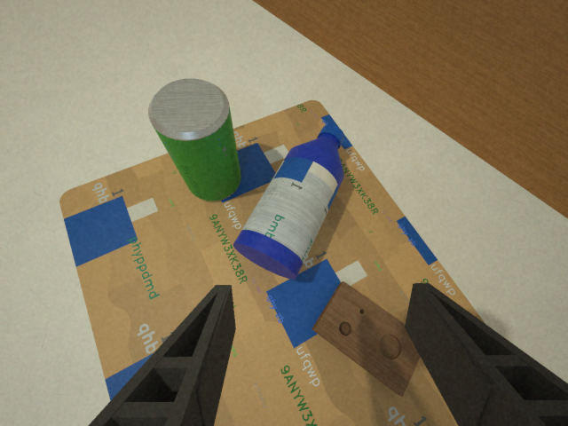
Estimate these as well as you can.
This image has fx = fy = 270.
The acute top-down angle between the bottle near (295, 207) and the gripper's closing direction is 63°.
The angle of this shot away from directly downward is 23°.
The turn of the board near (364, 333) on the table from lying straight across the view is 35°.
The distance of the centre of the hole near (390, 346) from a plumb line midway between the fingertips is 10.7 cm.
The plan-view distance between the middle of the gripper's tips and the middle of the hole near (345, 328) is 6.2 cm.
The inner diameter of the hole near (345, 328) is 1.3 cm.
